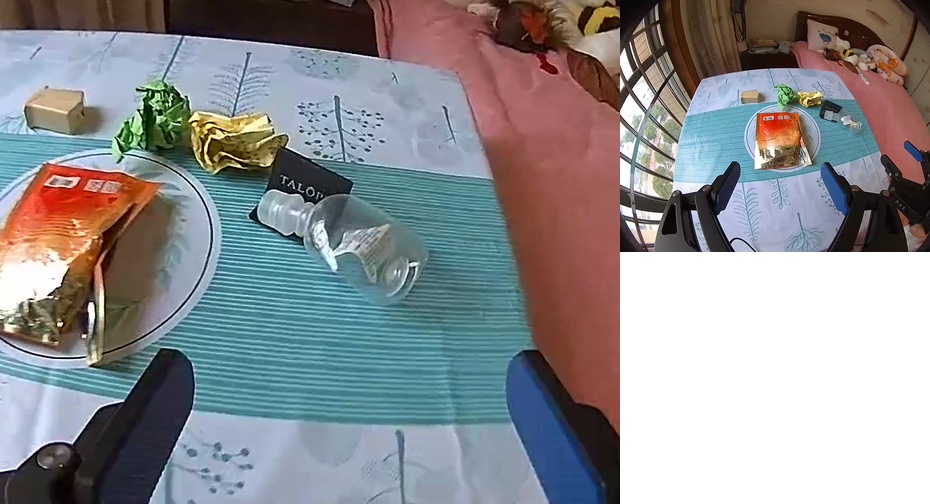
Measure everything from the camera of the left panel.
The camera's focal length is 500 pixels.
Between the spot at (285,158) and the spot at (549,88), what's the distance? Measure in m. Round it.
Somewhere around 0.81 m.
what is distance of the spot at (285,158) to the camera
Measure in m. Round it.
I'd say 0.39 m.
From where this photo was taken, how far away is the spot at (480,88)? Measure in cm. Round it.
Close to 88 cm.
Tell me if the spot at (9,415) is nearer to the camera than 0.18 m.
no
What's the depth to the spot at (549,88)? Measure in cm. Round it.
Estimated at 94 cm.
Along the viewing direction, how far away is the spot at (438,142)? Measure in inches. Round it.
The camera is 20 in from the spot at (438,142).
